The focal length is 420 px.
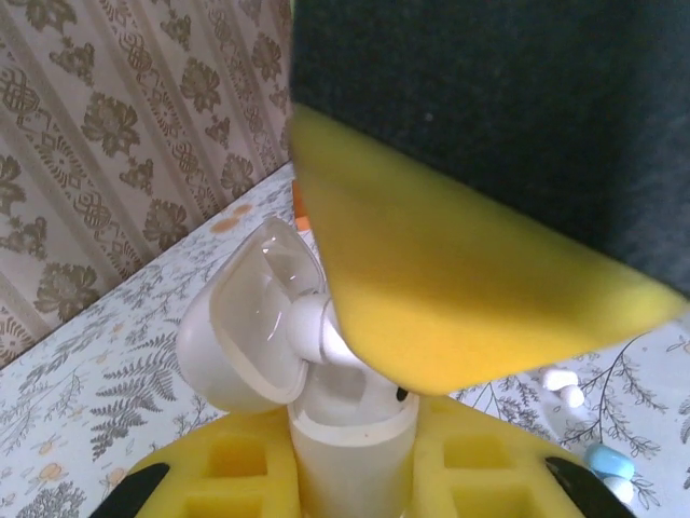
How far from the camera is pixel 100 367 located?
1.248ft

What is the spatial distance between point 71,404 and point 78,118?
0.302m

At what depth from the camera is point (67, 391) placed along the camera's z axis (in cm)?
36.5

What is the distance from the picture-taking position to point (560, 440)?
236 mm

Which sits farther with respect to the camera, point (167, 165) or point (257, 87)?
point (257, 87)

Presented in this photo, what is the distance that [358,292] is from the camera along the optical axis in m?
0.045

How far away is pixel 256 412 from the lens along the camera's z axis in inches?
2.46

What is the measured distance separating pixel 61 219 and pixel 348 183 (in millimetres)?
524

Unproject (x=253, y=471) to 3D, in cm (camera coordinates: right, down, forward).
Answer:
(-1.6, 3.5, 6.9)

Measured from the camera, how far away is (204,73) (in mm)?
575

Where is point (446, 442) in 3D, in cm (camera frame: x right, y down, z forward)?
(1.6, 2.9, 6.7)

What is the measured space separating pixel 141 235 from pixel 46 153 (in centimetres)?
13.7

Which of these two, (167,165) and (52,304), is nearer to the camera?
(52,304)

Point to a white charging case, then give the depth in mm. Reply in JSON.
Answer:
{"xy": [350, 447], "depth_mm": 58}

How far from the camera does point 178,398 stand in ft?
1.075

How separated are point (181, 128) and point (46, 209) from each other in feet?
0.639

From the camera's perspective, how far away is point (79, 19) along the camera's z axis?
1.451ft

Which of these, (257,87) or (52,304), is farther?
(257,87)
